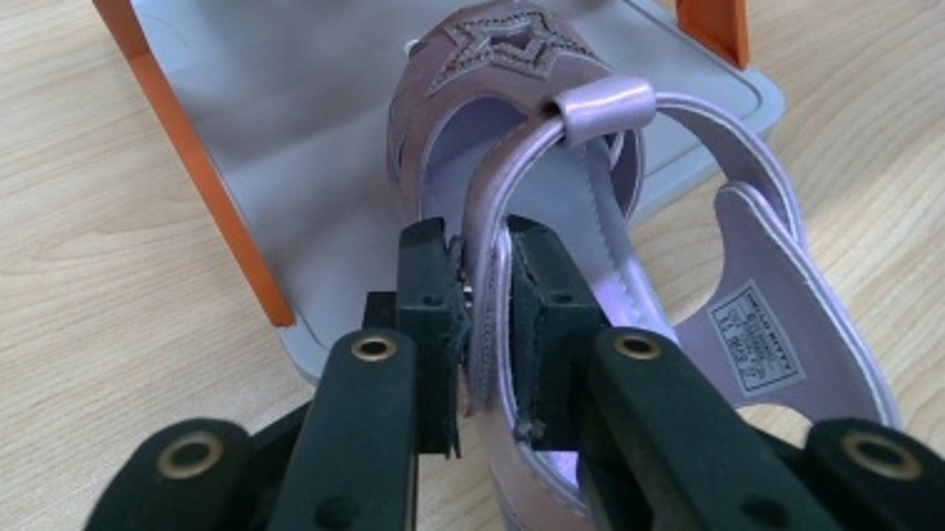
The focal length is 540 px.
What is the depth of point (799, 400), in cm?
10.6
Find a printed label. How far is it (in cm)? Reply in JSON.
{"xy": [751, 335], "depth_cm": 12.0}
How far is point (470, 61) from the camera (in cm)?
13.2
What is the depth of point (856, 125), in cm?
24.6
